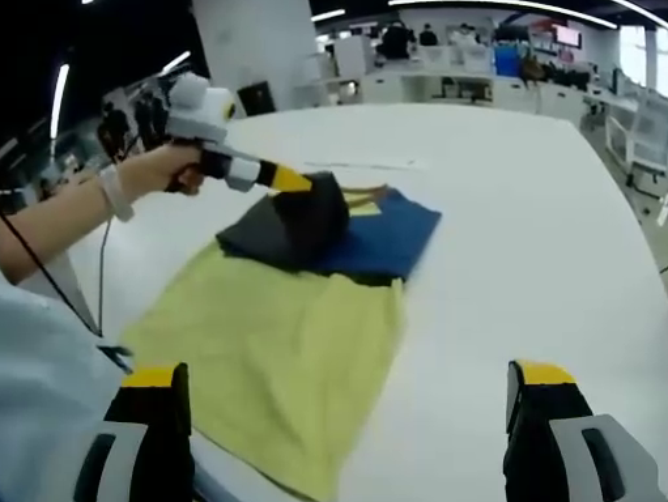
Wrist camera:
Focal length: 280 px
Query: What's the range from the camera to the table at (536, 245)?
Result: 11.7 in
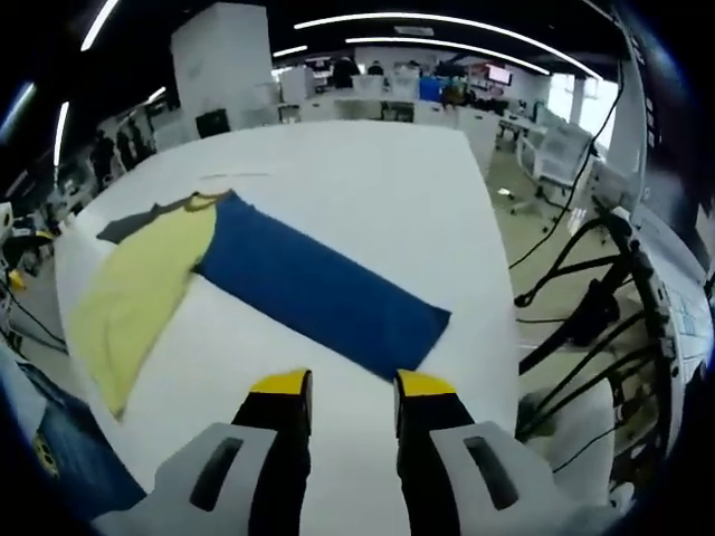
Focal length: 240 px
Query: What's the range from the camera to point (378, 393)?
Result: 6.6 in
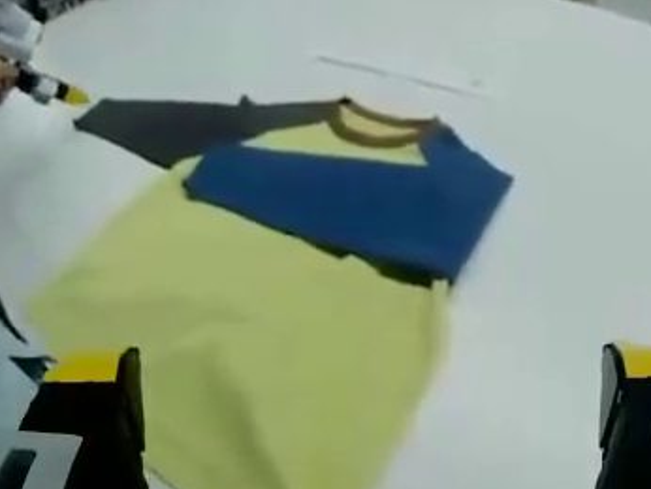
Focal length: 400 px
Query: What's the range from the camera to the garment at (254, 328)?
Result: 12.0 in
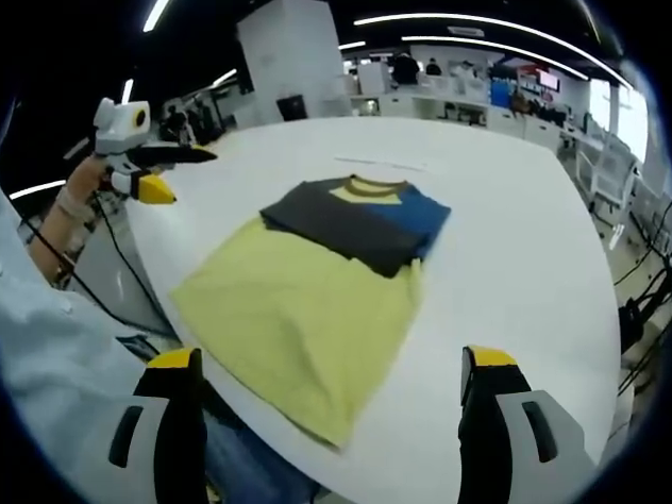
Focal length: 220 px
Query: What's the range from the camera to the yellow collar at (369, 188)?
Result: 17.7 in
